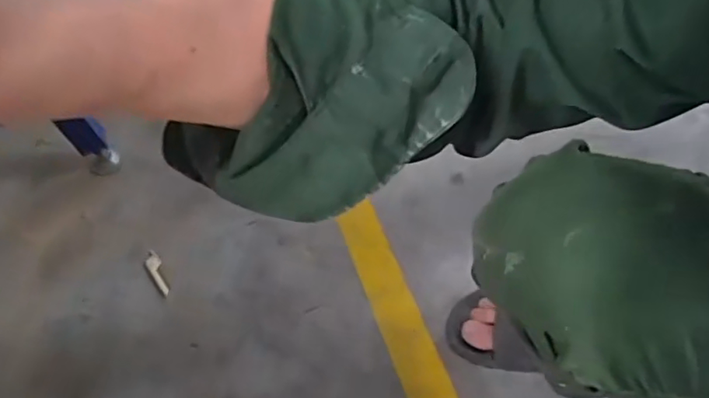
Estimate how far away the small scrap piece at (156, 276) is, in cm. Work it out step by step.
Opposite edges: (148, 254), (169, 290)
Physical size ~ 5.9 cm
Apparent size = sqrt((169 - 148)**2 + (290 - 254)**2) = 42 px
Focal length ~ 570 px
Depth = focal length * physical size / apparent size = 570 * 5.9 / 42 = 80.1 cm
